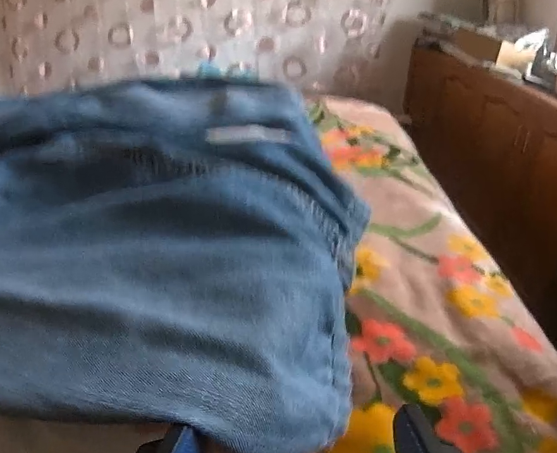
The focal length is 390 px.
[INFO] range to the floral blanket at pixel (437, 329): 46.0 centimetres
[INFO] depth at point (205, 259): 15.1 centimetres
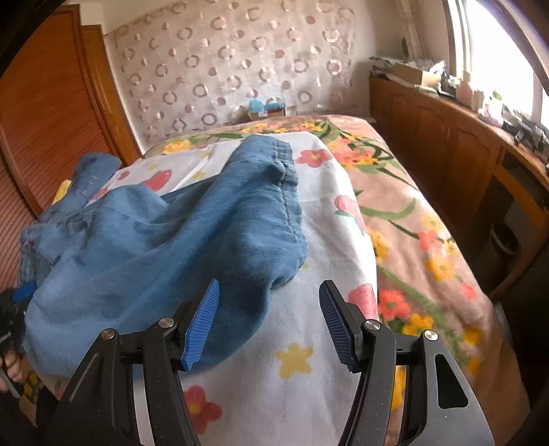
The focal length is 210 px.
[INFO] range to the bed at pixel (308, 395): 9.3 centimetres
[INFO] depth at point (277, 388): 10.0 centimetres
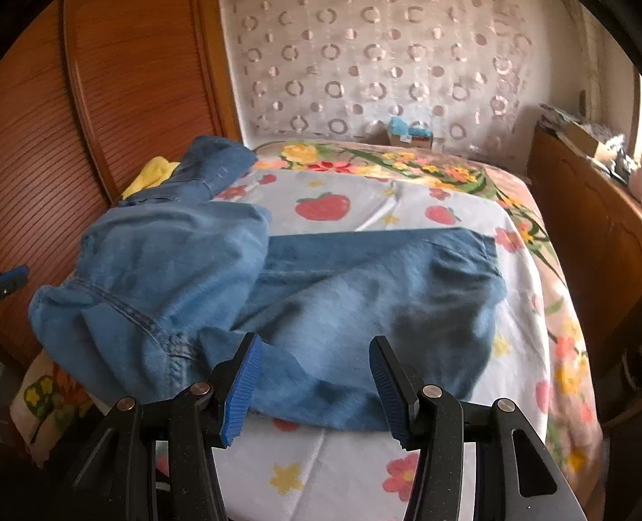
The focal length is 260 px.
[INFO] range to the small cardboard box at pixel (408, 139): 160.8 centimetres
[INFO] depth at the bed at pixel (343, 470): 13.1 centimetres
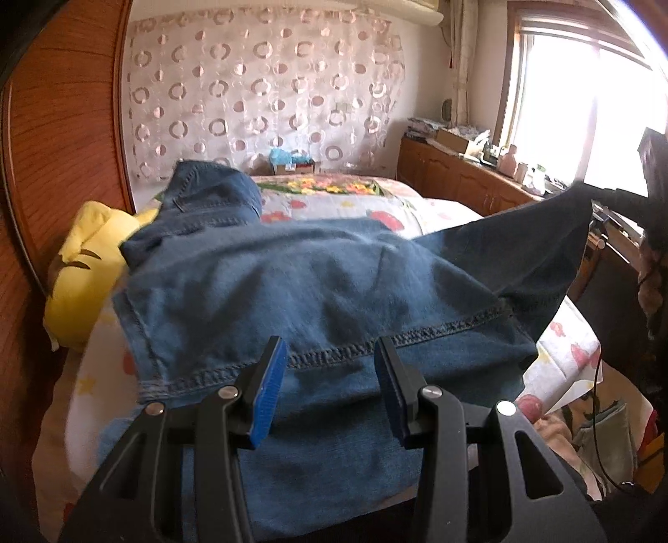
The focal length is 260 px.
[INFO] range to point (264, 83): 145.6 centimetres
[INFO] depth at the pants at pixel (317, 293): 18.8 centimetres
